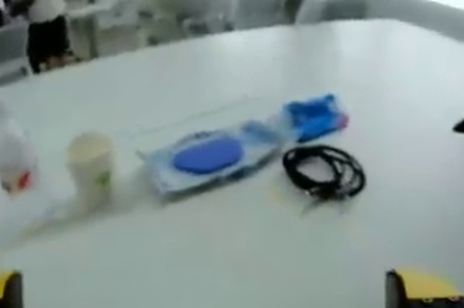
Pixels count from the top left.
Measured along its longest side, the paper cup is about 10.1 cm.
The photo places the paper cup at a depth of 37.9 cm.
